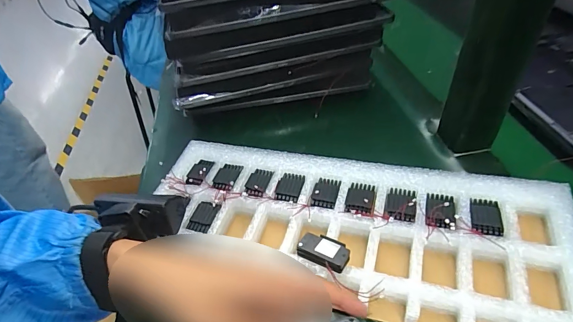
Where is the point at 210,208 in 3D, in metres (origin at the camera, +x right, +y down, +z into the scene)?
(-0.076, 0.047, 0.353)

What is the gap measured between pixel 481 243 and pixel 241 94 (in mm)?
307

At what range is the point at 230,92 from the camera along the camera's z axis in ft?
1.493

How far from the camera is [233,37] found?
41.0 cm

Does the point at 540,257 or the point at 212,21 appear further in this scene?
the point at 212,21

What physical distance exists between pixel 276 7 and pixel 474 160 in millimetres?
268

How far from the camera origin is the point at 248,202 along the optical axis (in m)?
0.352

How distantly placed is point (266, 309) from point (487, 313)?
0.503ft

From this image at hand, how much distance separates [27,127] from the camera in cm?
91.6

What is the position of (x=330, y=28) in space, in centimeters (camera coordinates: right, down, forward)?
(4.9, -15.0, 42.7)

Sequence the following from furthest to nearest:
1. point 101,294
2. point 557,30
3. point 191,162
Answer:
point 557,30 → point 191,162 → point 101,294

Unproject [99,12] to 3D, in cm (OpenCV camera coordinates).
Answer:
(-63.7, -50.2, 122.0)

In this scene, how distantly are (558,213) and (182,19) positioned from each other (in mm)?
395

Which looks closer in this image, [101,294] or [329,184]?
[101,294]

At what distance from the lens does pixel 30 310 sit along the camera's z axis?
0.252 metres

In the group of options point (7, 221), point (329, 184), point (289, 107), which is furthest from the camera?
point (289, 107)

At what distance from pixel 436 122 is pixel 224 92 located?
0.839 ft

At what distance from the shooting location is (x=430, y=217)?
1.046 ft

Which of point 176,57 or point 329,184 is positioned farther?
point 176,57

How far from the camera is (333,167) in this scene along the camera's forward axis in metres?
0.379

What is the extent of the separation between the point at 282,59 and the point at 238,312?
11.92 inches

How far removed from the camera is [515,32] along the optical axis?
315mm

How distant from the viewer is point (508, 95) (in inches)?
13.81
